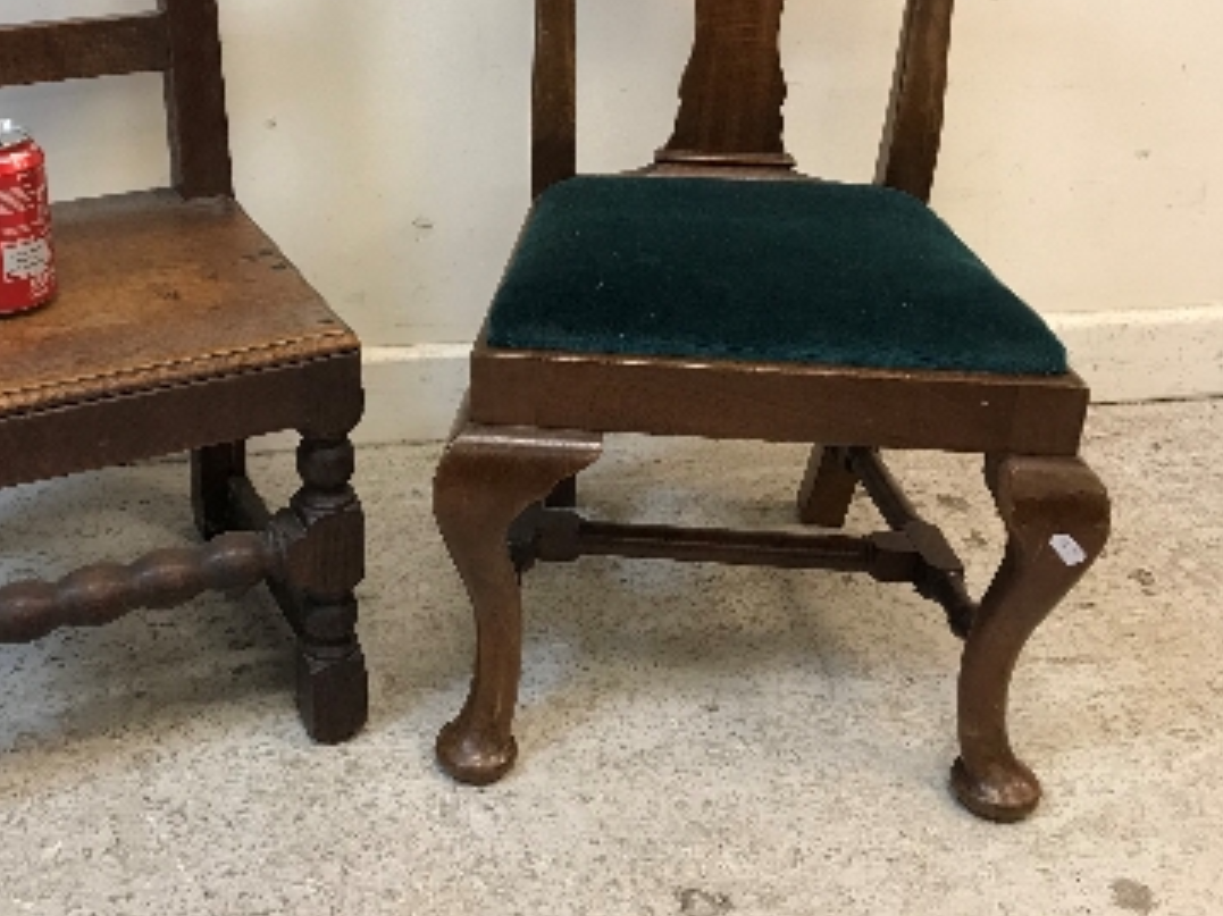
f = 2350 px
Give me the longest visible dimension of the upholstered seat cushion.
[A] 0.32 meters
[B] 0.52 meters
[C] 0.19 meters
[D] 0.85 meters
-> A
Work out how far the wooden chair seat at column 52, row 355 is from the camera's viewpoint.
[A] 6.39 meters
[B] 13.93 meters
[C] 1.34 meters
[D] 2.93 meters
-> C
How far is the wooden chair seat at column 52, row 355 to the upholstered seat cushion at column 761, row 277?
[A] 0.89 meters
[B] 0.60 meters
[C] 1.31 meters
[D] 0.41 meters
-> D
